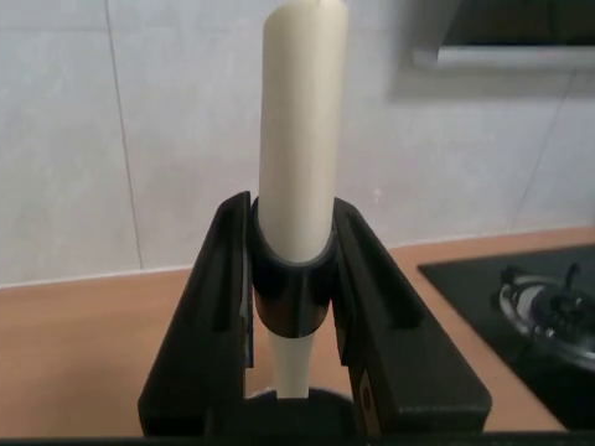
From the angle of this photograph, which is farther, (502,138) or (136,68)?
(502,138)

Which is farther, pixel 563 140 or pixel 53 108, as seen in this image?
pixel 563 140

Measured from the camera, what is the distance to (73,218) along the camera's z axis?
62.7cm

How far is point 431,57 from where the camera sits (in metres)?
0.525

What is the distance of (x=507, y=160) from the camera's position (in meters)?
0.742

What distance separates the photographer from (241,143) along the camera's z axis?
65.1 cm

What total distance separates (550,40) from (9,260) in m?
0.863

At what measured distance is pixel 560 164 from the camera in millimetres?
764

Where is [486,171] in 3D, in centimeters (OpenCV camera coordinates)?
(33.4, -9.2, 75.7)

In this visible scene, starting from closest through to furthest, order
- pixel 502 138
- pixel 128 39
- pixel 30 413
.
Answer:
pixel 30 413 < pixel 128 39 < pixel 502 138

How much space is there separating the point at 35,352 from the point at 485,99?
2.479 ft

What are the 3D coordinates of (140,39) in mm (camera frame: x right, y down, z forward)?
(-213, -249, 529)

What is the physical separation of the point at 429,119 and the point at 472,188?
0.185m

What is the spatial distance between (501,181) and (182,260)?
60.0 centimetres

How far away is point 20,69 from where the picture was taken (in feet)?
1.633

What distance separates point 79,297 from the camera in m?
0.591

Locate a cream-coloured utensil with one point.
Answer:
(299, 124)

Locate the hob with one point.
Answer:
[557,323]

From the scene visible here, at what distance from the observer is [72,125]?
554 mm
